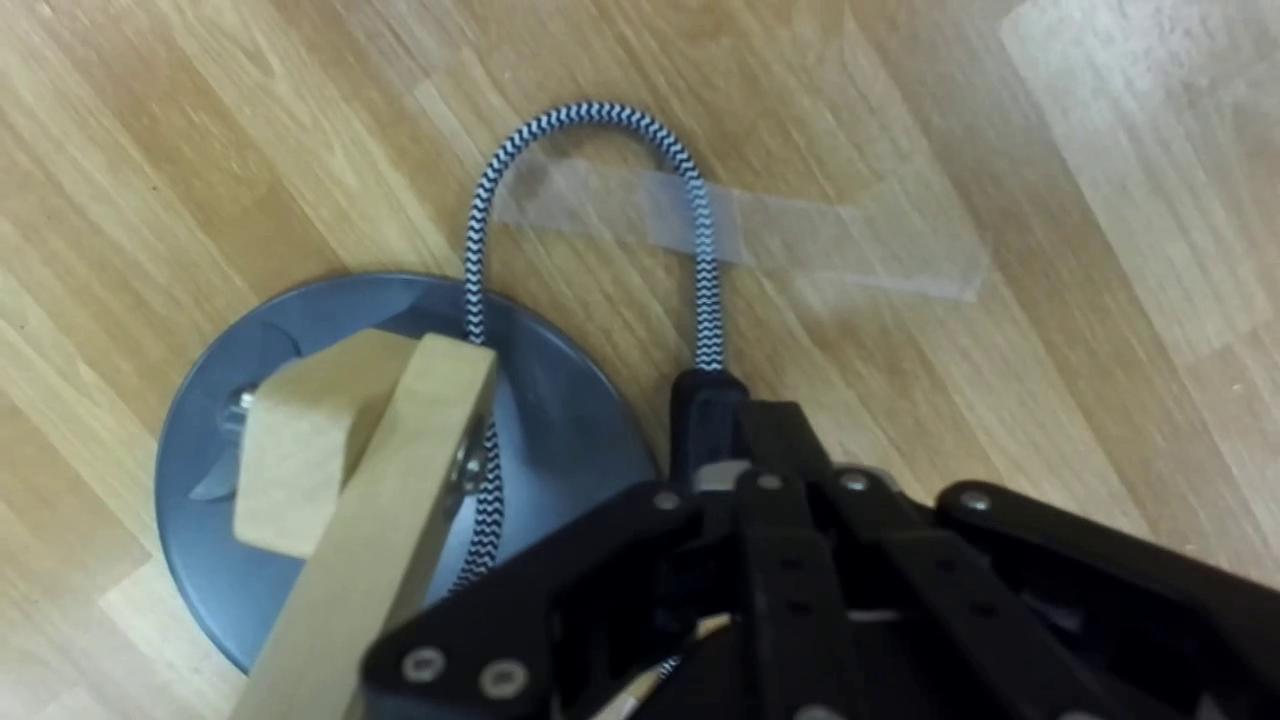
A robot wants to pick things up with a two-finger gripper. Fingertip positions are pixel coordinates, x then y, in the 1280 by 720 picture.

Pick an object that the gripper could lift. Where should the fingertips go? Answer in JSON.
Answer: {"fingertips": [[443, 195], [770, 325]]}

